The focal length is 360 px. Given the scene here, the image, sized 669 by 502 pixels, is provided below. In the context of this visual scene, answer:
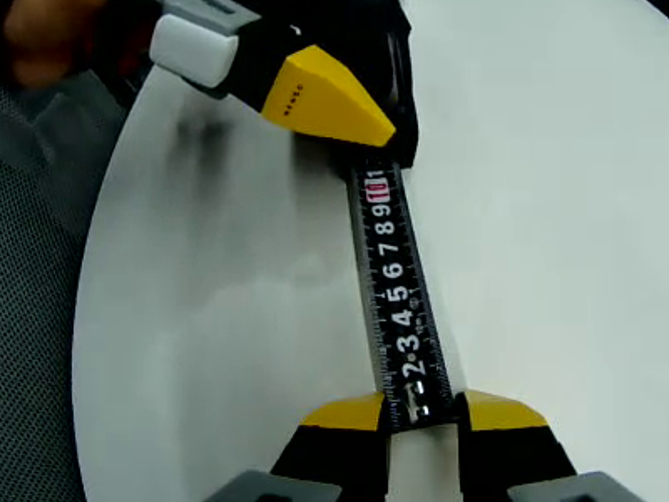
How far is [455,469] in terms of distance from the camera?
4.32 inches

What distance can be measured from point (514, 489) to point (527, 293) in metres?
0.095

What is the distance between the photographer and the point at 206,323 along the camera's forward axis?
0.526 feet

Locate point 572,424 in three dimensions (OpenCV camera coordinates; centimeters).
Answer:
(8.7, 7.1, 10.3)

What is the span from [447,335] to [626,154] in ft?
0.478

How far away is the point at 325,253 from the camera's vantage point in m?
0.161

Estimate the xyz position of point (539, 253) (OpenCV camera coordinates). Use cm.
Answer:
(8.8, 0.2, 13.6)

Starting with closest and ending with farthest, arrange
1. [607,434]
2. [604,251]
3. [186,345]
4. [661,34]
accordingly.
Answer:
[607,434] < [604,251] < [186,345] < [661,34]

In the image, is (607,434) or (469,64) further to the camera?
(469,64)

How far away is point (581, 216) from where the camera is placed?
0.448ft

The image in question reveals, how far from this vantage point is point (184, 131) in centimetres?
22.9

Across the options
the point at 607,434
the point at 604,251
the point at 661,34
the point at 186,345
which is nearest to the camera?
the point at 607,434

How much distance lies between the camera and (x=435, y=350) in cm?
11.6

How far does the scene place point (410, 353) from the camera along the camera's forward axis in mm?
117

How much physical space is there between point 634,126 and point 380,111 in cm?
16.6

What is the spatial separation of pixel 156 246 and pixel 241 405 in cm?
10.3

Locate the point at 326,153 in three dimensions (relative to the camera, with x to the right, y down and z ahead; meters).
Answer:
(-0.005, -0.052, 0.186)

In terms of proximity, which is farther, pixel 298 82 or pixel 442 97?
pixel 442 97

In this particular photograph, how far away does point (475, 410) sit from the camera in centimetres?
8.8

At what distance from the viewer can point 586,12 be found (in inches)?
8.17

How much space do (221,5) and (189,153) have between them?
0.117 metres

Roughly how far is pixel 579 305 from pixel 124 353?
8.85 inches

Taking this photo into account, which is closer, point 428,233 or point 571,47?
point 428,233
